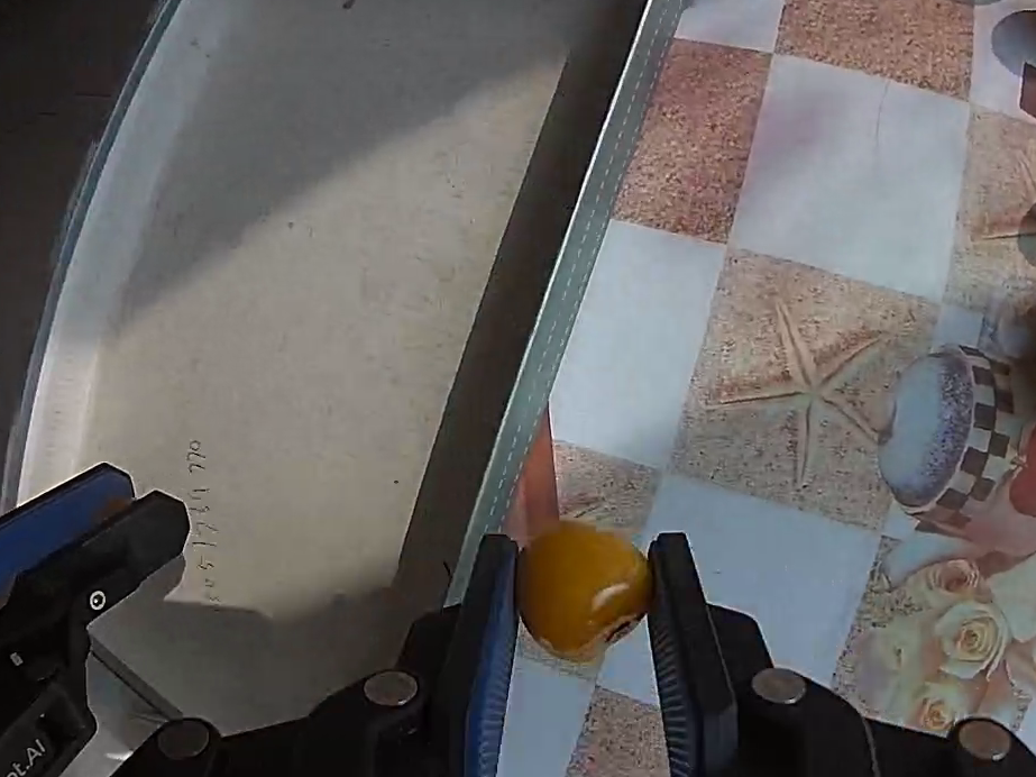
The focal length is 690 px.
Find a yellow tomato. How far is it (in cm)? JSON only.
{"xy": [584, 592], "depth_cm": 10.8}
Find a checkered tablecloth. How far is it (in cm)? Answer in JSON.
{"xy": [821, 156], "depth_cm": 18.5}
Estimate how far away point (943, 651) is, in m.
0.162
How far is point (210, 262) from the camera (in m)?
0.234
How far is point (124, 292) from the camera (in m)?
0.249
